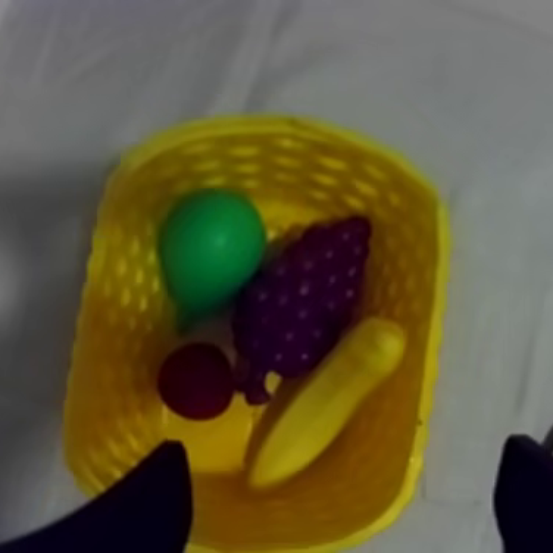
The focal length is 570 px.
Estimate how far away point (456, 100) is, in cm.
43.4
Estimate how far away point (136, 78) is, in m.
0.413
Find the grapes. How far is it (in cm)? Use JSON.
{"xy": [302, 294], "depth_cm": 33.9}
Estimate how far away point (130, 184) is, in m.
0.295
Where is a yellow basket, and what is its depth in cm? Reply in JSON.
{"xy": [425, 281], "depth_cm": 30.7}
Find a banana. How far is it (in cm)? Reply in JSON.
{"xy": [324, 403], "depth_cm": 32.9}
